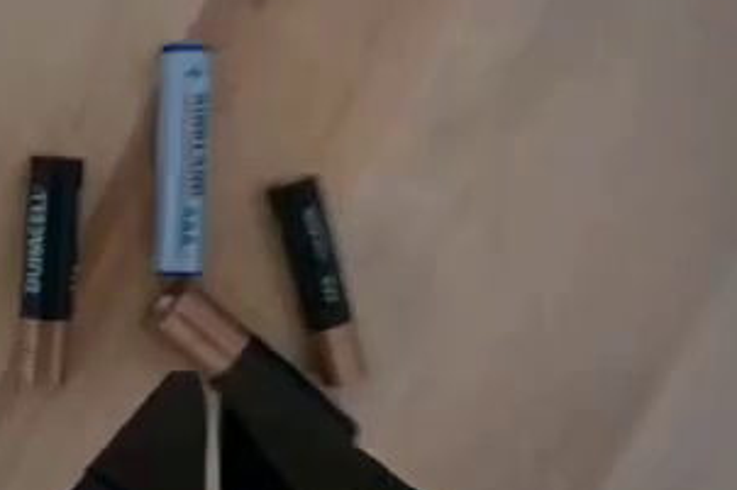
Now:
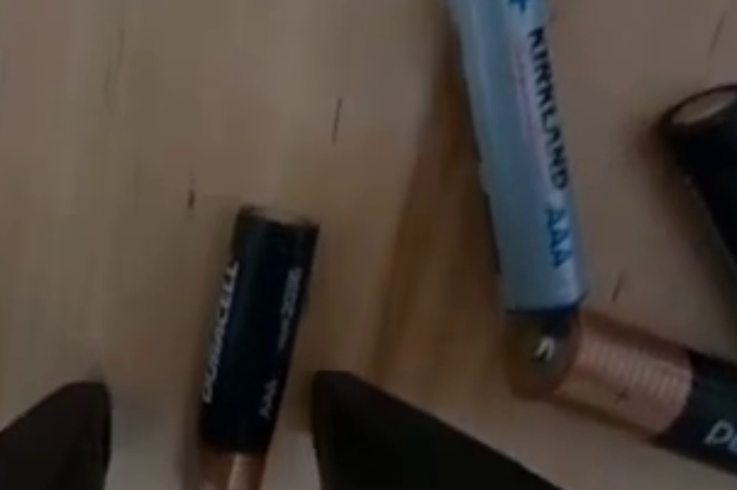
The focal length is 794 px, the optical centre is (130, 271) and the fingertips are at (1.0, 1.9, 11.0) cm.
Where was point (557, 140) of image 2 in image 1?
[200, 165]
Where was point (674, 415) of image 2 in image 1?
[230, 365]
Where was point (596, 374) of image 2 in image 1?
[189, 322]
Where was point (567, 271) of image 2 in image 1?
[190, 250]
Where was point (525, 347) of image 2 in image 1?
[156, 300]
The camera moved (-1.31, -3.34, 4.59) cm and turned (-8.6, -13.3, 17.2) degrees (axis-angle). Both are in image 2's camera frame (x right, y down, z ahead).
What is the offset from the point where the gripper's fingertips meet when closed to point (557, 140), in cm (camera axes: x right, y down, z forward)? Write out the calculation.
Match in image 1: (200, 165)
Lens distortion: small
Corrected for the turn = (200, 165) rotated by (8.6, 13.3, -17.2) degrees = (339, -13)
Disparity in x = 339 - 557 = -218 px
Pixels from centre = 339 - 130 = 209 px
Depth = (focal length · move right - pixels from centre · move ahead) / disparity = (794 · (-1.31) - 209 · 4.59) / (-218) = (-1040.14 - 959.31) / (-218) = -1999.45 / (-218) = 9.2 cm
Right of the camera = (x - centre x) · depth / focal length = (557 - 130) · 9.2 / 794 = 4.9 cm
Down from the camera = (y - centre y) · depth / focal length = (140 - 271) · 9.2 / 794 = -1.5 cm
Offset = (right, down, depth) - fingertips = (4.9, -1.5, 9.2) - (1.0, 1.9, 11.0) = (3.9, -3.4, -1.8) cm
Would closing now pinch that exact spot? no
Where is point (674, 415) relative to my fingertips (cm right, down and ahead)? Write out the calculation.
Match in image 1: (230, 365)
Lens distortion: small
Corrected for the turn = (230, 365) rotated by (8.6, 13.3, -17.2) degrees = (430, 184)
Disparity in x = 430 - 674 = -244 px
Pixels from centre = 430 - 130 = 300 px
Depth = (focal length · move right - pixels from centre · move ahead) / disparity = (794 · (-1.31) - 300 · 4.59) / (-244) = (-1040.14 - 1377) / (-244) = -2417.14 / (-244) = 9.9 cm
Right of the camera = (x - centre x) · depth / focal length = (674 - 130) · 9.9 / 794 = 6.8 cm
Down from the camera = (y - centre y) · depth / focal length = (415 - 271) · 9.9 / 794 = 1.8 cm
Offset = (right, down, depth) - fingertips = (6.8, 1.8, 9.9) - (1.0, 1.9, 11.0) = (5.8, -0.1, -1.1) cm
Would closing now pinch that exact spot? no
